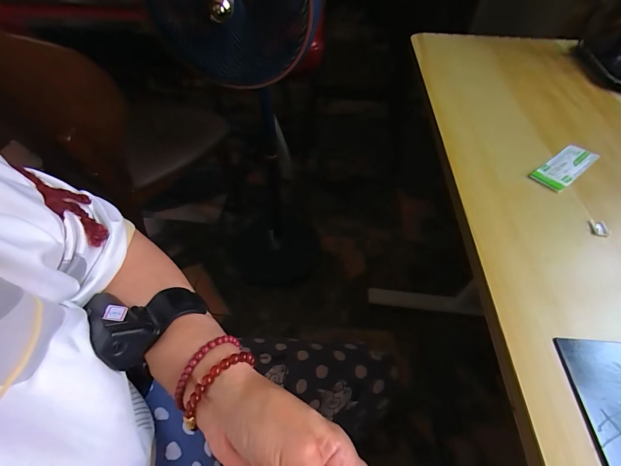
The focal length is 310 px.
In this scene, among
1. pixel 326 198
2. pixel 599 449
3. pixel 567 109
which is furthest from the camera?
pixel 326 198

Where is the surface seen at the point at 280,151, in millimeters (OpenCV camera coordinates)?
(-151, -414, 1572)

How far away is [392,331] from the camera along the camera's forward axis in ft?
3.483

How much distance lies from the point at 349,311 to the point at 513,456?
1.899ft

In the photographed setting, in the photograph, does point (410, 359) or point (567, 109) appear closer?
point (567, 109)

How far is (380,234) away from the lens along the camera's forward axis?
136.6 cm

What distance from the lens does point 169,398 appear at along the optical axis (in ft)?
1.177

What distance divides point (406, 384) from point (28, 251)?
1017 mm

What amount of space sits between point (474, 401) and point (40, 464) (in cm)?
104.3

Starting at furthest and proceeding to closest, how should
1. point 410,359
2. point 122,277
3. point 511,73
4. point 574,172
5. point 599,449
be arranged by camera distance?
point 410,359 → point 511,73 → point 574,172 → point 122,277 → point 599,449

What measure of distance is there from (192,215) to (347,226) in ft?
2.208

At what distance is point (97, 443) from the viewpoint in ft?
0.582

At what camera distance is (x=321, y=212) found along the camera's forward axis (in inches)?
55.36

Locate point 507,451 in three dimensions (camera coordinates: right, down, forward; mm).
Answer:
(518, 573, 810)

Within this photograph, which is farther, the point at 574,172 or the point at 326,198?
the point at 326,198

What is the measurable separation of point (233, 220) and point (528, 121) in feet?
3.821

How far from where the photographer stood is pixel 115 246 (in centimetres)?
27.3

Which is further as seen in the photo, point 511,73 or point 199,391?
point 511,73

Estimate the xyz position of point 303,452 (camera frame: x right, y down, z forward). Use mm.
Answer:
(-4, 130, 183)

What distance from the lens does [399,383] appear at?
0.960 meters

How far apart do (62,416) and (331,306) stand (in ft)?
3.306

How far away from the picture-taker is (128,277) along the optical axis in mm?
278

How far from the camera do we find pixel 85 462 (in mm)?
166
